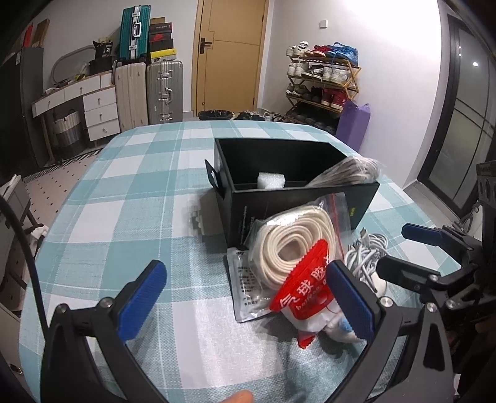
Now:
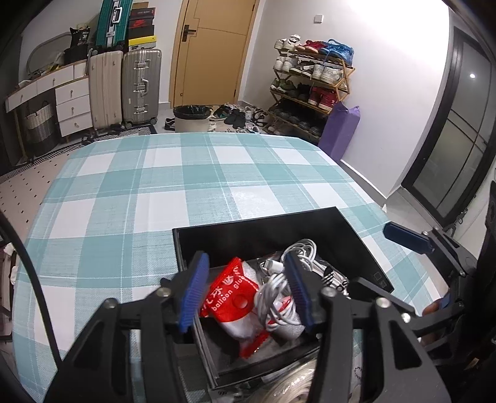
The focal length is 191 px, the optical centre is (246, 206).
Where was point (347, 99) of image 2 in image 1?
[357, 97]
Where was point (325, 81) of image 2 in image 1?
[334, 82]
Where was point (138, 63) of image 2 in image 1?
[161, 73]
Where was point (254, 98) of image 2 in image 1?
[272, 105]
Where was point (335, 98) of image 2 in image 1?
[345, 97]
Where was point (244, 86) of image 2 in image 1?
[262, 94]
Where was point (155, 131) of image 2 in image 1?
hidden
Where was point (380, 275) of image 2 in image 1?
moved
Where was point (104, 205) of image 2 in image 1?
[152, 158]
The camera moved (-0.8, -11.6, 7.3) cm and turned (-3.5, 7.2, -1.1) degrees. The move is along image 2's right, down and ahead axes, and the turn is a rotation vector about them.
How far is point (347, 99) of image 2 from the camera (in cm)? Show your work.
Same point in image 1: (357, 97)
Lens distortion: too large to triangulate
Depth by eye ≈ 118.6 cm
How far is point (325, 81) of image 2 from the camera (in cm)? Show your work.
Same point in image 1: (334, 82)
Lens distortion: too large to triangulate
Depth by eye ≈ 104.4 cm
